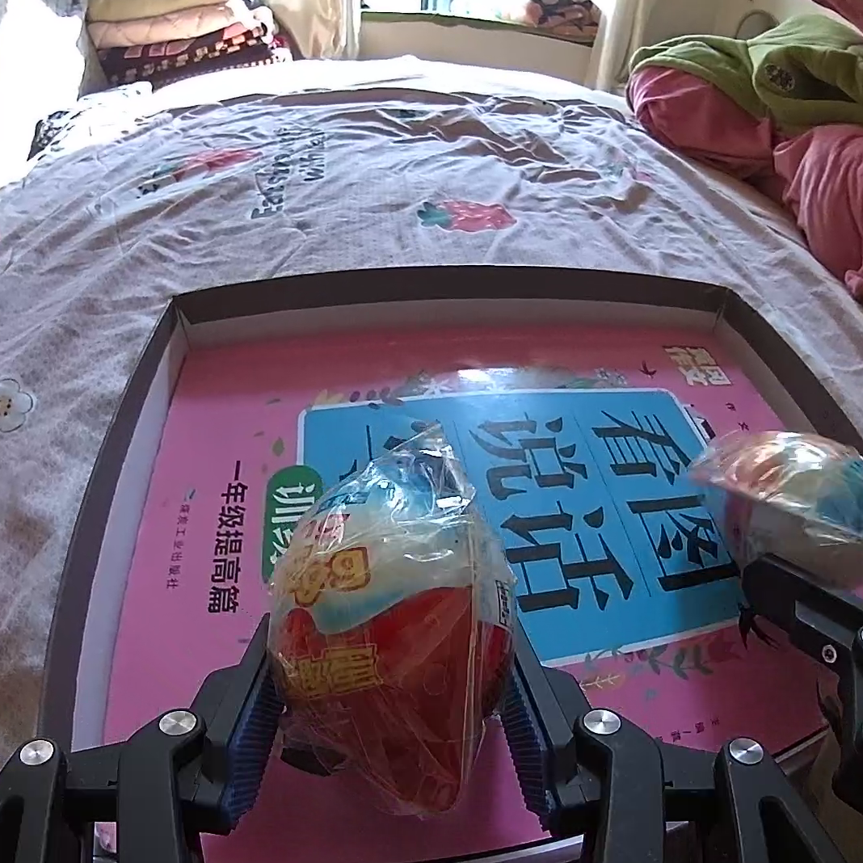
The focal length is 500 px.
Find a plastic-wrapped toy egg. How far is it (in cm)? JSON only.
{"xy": [392, 623], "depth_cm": 7.9}
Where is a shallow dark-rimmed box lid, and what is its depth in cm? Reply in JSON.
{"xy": [121, 461], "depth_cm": 15.3}
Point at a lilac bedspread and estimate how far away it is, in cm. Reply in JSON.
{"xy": [0, 284], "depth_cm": 25.4}
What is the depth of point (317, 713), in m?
0.080
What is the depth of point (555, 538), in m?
0.156
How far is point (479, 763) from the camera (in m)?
0.115
